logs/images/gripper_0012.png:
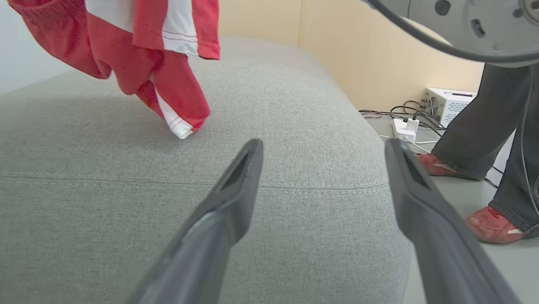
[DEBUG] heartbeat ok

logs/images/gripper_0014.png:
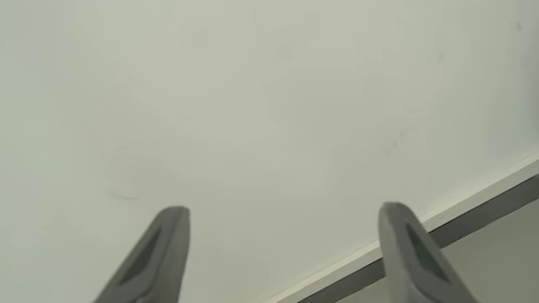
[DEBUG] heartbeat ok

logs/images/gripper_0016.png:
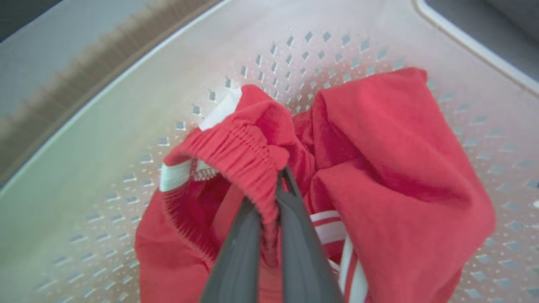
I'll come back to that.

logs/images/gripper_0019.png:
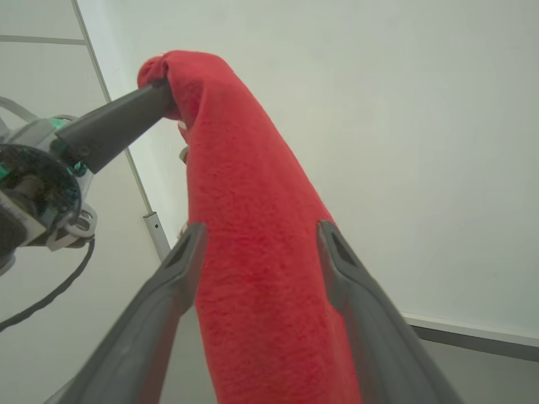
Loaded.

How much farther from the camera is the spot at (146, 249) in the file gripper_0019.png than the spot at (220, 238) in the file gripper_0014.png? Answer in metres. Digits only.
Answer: 0.159
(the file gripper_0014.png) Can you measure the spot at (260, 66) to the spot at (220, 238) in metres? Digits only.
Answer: 0.266
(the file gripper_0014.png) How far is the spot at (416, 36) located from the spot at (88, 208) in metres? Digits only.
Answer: 0.491
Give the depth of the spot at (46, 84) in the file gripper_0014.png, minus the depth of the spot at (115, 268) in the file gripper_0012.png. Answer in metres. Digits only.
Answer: 0.319
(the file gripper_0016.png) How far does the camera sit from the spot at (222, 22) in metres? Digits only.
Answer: 0.097
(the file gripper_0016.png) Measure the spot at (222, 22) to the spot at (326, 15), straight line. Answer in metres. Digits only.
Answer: 0.060
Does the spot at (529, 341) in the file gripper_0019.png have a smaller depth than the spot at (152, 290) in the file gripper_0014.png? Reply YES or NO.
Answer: NO
